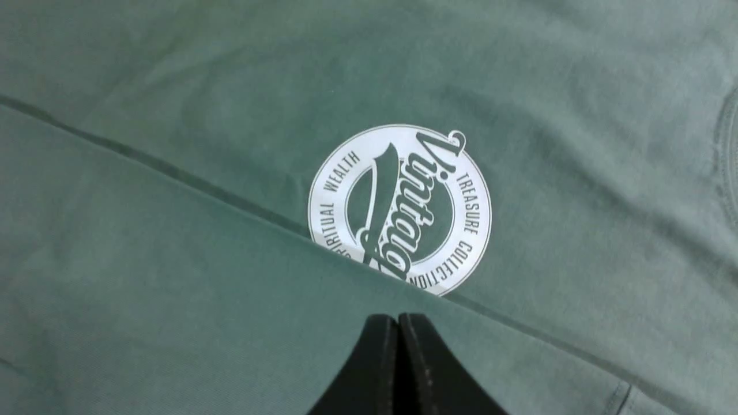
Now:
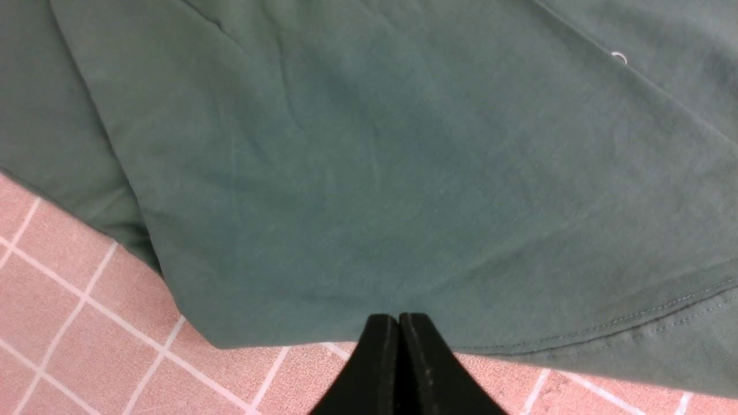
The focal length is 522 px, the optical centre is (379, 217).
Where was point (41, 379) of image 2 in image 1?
out of view
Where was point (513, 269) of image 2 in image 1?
hidden
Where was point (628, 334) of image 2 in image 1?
hidden
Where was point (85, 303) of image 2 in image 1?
out of view
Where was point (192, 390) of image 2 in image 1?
out of view
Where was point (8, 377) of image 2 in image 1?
out of view
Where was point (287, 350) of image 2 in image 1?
out of view
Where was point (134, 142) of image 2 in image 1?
out of view
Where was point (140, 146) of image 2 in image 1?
out of view
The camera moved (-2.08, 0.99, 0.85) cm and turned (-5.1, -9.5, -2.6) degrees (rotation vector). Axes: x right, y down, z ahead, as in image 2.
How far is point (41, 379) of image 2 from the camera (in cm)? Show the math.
Match in image 1: out of view, so can't triangulate
Depth ≈ 25.1 cm
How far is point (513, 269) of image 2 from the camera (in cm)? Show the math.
Match in image 1: hidden, so can't triangulate
Depth ≈ 21.2 cm
